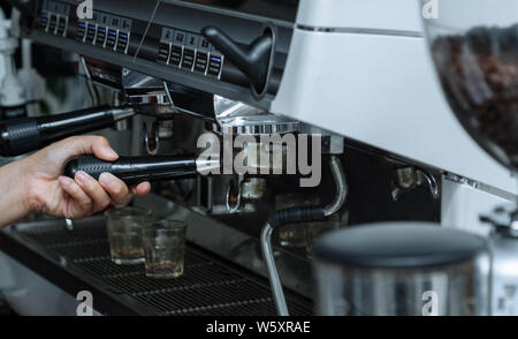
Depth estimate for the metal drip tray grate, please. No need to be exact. 1.6 m
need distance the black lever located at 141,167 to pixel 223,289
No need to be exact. 0.3 m
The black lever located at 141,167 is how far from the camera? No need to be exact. 1.4 m
